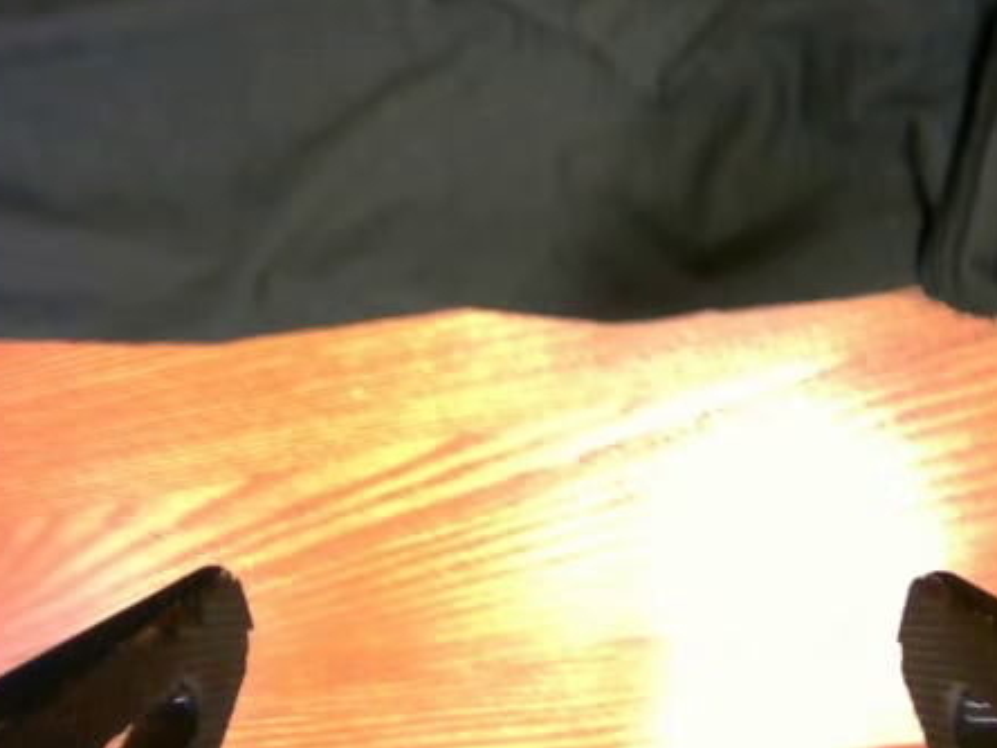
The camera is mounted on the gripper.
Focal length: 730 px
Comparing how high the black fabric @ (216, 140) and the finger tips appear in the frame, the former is higher.
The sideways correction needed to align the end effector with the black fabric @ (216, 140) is 5.5 inches left.
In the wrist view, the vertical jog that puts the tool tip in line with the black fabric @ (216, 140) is 1.0 inches up.
